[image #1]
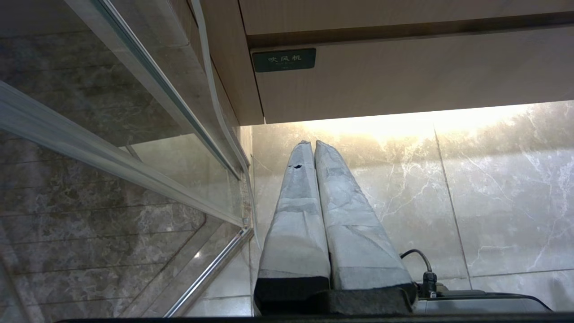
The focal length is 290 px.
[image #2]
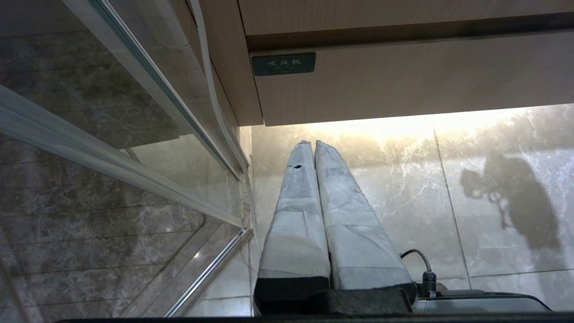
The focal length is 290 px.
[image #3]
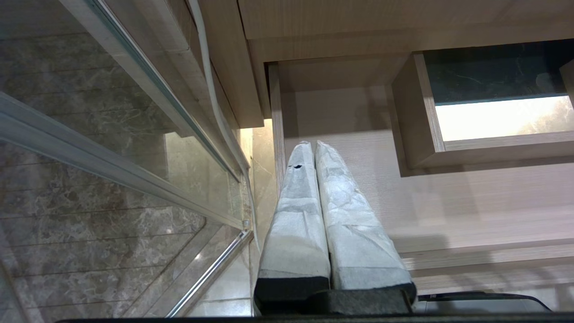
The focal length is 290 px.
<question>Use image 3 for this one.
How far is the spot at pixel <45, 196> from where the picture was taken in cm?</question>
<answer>87.2cm</answer>
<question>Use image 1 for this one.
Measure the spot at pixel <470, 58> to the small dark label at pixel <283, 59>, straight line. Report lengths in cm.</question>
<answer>32.2cm</answer>
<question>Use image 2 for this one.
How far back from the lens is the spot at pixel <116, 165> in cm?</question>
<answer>22.8cm</answer>
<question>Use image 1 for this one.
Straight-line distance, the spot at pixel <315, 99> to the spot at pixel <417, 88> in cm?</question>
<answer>21.0cm</answer>
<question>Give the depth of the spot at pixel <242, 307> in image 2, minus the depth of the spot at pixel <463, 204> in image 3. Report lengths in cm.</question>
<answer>20.5cm</answer>
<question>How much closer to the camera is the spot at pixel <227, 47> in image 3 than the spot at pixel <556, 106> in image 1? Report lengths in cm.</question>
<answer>51.8cm</answer>
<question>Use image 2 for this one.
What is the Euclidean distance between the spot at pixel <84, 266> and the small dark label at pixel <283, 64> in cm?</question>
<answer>79.9cm</answer>
